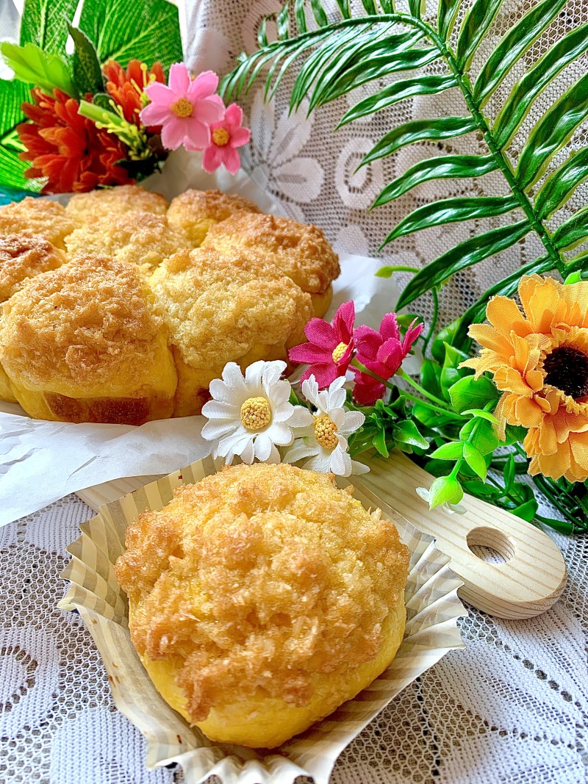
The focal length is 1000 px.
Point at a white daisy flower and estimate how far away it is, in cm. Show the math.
Position in the image: (251, 412)
Edge pixels: (231, 463), (265, 362)
Size in pixels = sqrt((265 - 231)^2 + (463 - 362)^2) = 107 px
True size: about 3.6 cm
Distance = focal length * true size / size in pixels = 1000 * 3.6 / 107 = 33.6 cm
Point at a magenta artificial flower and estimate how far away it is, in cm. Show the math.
Position in the image: (380, 355)
Edge pixels: (359, 402), (395, 315)
Size in pixels = sqrt((395 - 359)^2 + (402 - 315)^2) = 94 px
True size: about 3.2 cm
Distance = focal length * true size / size in pixels = 1000 * 3.2 / 94 = 34.0 cm
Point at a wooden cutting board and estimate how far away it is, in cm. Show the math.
Position in the image: (454, 538)
Edge pixels: (81, 491), (564, 570)
Size in pixels = sqrt((564 - 81)^2 + (570 - 491)^2) = 489 px
True size: about 16.4 cm
Distance = focal length * true size / size in pixels = 1000 * 16.4 / 489 = 33.5 cm
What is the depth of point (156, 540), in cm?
29.4
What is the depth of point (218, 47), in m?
0.460
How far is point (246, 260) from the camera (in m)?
0.369
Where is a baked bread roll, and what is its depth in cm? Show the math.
Position in the image: (263, 599)
Edge pixels: (131, 633), (407, 564)
Size in pixels = sqrt((407 - 131)^2 + (633 - 564)^2) = 284 px
True size: about 8.0 cm
Distance = focal length * true size / size in pixels = 1000 * 8.0 / 284 = 28.2 cm
